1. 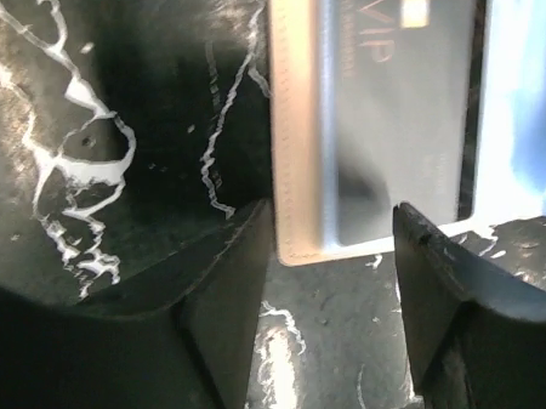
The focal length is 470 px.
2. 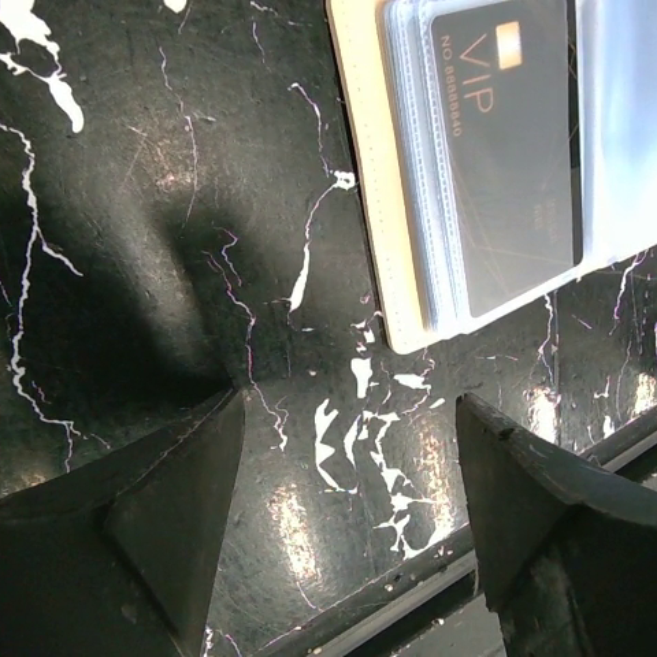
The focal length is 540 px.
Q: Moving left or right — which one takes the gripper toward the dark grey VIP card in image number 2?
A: Right
